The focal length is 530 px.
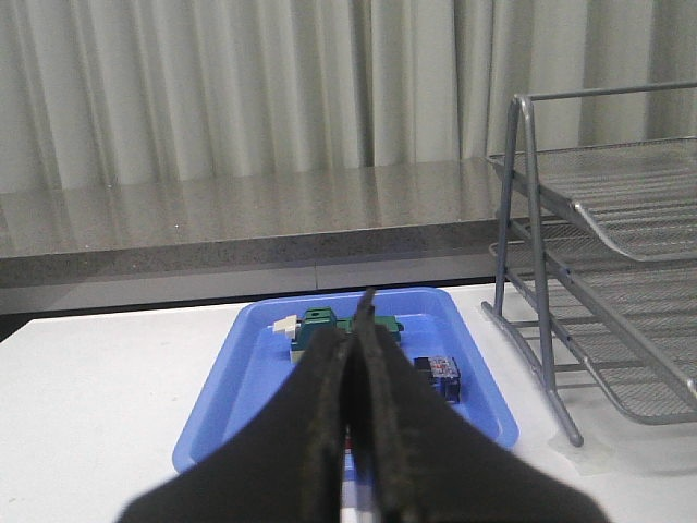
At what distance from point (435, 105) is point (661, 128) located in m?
0.527

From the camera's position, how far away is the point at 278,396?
0.089m

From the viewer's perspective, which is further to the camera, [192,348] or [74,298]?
[74,298]

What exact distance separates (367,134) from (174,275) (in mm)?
670

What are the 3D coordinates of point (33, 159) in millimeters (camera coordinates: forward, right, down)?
(1289, -756, -186)

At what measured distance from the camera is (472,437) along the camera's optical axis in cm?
7.5

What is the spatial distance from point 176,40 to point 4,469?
3.289ft

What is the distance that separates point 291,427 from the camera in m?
0.078

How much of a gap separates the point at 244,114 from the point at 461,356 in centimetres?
89.2

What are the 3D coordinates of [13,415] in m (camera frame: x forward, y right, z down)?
(0.536, -0.335, 0.178)

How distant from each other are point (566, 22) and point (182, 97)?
0.870 m

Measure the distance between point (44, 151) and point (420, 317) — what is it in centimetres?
107.4

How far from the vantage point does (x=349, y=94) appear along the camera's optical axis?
1234mm

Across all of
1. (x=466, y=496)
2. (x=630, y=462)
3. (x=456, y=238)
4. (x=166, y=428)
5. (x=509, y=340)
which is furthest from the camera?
(x=456, y=238)

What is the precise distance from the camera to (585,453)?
418mm

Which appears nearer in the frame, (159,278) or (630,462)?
(630,462)

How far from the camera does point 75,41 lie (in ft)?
4.042

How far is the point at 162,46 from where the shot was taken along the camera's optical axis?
120.5 cm

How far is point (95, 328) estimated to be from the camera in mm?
723

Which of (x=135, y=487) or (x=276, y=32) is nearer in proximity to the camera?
(x=135, y=487)

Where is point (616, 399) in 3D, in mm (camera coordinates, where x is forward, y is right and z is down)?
(392, 195, 118)

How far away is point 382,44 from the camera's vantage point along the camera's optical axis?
1195 mm

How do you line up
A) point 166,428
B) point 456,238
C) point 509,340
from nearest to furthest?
1. point 166,428
2. point 509,340
3. point 456,238
